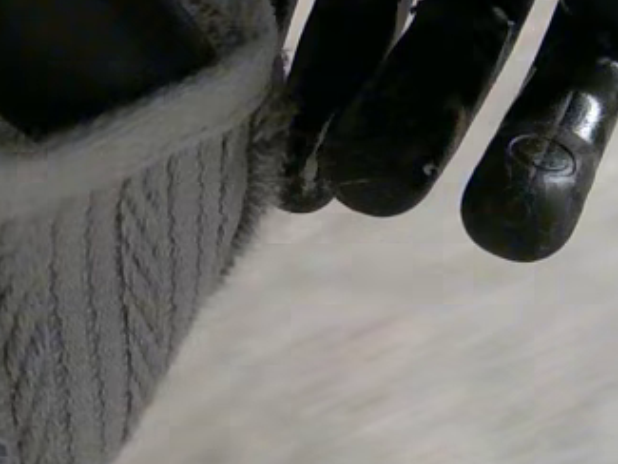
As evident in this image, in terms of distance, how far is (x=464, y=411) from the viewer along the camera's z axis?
0.565m

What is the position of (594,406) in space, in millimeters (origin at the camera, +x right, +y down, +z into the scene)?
(221, 135, 580)

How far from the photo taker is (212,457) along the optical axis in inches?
20.74

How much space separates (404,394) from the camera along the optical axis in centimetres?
56.4

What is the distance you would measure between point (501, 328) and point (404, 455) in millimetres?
131

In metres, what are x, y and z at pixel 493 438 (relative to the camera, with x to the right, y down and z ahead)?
(0.138, 0.155, 0.559)

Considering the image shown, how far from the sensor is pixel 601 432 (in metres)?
0.572

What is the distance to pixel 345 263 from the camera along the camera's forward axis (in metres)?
0.603

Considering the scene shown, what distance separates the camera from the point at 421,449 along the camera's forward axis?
0.548 m

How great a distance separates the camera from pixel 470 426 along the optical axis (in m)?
0.561

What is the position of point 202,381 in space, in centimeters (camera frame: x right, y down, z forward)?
(-7.9, 11.1, 54.9)

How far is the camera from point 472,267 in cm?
61.7

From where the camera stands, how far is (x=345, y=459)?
53.8 centimetres
